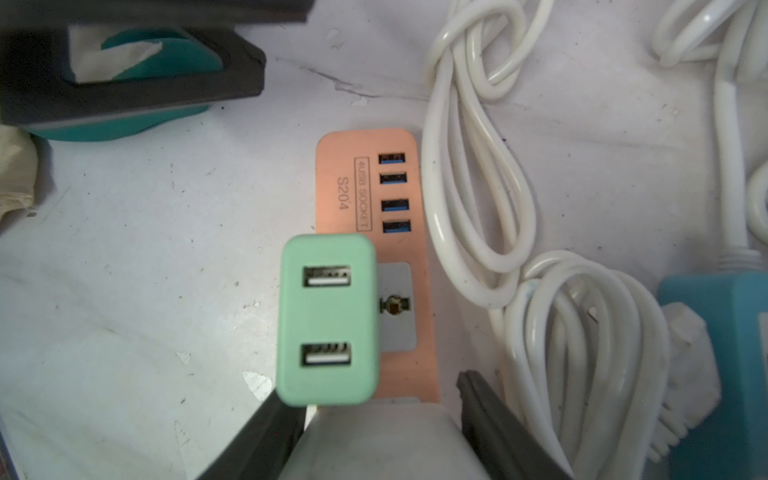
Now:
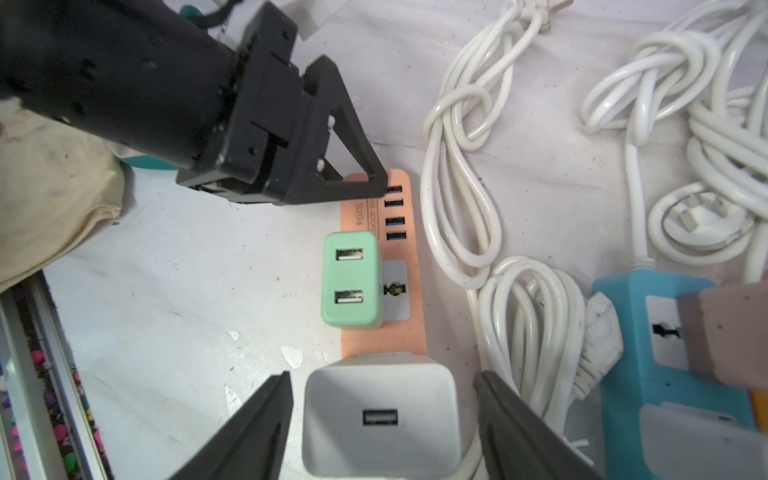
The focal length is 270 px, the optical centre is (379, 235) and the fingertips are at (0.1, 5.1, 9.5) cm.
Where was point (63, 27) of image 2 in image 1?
out of view
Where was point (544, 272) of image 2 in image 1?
[603, 279]
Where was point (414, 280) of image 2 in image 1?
[422, 292]
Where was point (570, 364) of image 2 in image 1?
[646, 415]
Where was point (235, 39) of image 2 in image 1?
out of view
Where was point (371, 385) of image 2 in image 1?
out of view
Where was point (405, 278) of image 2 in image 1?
[410, 289]
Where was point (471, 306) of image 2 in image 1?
[495, 327]
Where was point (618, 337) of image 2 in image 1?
[714, 376]
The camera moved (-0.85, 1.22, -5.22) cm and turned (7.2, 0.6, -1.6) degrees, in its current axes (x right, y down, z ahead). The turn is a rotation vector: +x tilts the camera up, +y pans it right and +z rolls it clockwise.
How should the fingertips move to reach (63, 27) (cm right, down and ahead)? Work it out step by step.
Match in image 1: out of view, so can't triangulate
Depth by eye ≈ 8.5 cm
Right of the camera ≈ -10.1 cm
Down from the camera ≈ -6.2 cm
Offset = (right, down, depth) − fingertips = (-10.1, -6.2, 8.5) − (0.1, 5.1, 9.5) = (-10.2, -11.3, -1.0) cm
Between the fingers? no
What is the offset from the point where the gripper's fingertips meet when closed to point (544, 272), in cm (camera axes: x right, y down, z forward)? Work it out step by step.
Match in image 1: (603, 279)
Lens distortion: small
Corrected for the turn = (603, 279) rotated by (-7.2, -0.6, 1.6) degrees = (603, 321)
Shift in x = 603 − 544 = 59 px
Pixels from centre = 603 − 379 = 224 px
Depth = (focal length × move right − pixels from centre × move ahead) / shift = (270 × (-0.85) − 224 × (-5.22)) / 59 = (-229.5 − (-1169.28)) / 59 = 939.78 / 59 = 15.9 cm
Right of the camera = (x − centre x) × depth / focal length = (544 − 379) × 15.9 / 270 = 9.7 cm
Down from the camera = (y − centre y) × depth / focal length = (272 − 235) × 15.9 / 270 = 2.2 cm
Offset = (right, down, depth) − fingertips = (9.7, 2.2, 15.9) − (0.1, 5.1, 9.5) = (9.6, -2.9, 6.4) cm
Between the fingers? no
